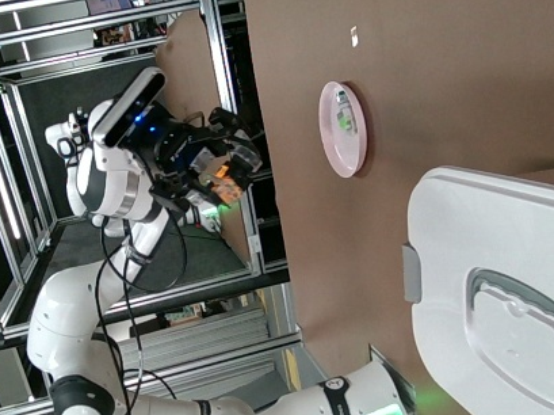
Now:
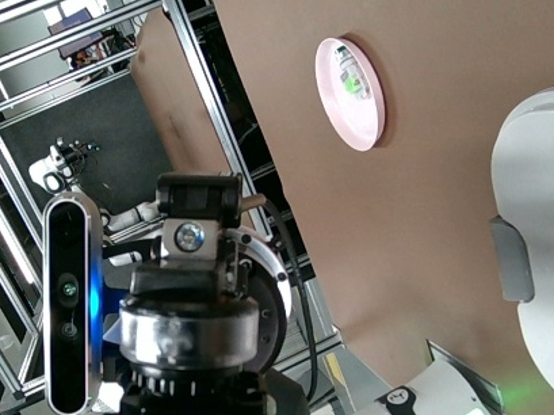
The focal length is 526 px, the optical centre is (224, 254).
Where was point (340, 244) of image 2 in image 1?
[314, 252]
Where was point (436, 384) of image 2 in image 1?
[368, 379]
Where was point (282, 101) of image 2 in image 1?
[289, 120]
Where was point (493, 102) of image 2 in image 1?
[439, 162]
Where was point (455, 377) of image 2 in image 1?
[384, 376]
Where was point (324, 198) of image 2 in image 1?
[308, 210]
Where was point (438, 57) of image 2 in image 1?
[408, 119]
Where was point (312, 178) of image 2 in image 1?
[301, 191]
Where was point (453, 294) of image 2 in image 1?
[392, 307]
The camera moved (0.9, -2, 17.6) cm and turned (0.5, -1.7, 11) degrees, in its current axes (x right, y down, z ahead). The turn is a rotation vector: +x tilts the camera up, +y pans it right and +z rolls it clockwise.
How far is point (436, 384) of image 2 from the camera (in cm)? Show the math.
Match in image 1: (368, 379)
Lens distortion: small
Without the rotation = (368, 379) rotated by (-0.5, 1.7, -11) degrees = (407, 353)
Parallax in y = 353 - 384 = -31 px
Pixels from centre = 353 - 254 = 99 px
Depth = (focal length * move down - pixels from centre * move ahead) / parallax = (526 * (-2) - 99 * 17.6) / (-31) = (-1052 - 1742.4) / (-31) = -2794.4 / (-31) = 90.1 cm
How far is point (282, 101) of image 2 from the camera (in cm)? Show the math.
Match in image 1: (289, 120)
Lens distortion: small
Without the rotation = (289, 120) rotated by (-0.5, 1.7, -11) degrees = (278, 113)
Parallax in y = 113 - 101 = 12 px
Pixels from centre = 113 - 254 = -141 px
Depth = (focal length * move down - pixels from centre * move ahead) / parallax = (526 * (-2) - (-141) * 17.6) / 12 = (-1052 - (-2481.6)) / 12 = 1429.6 / 12 = 119.1 cm
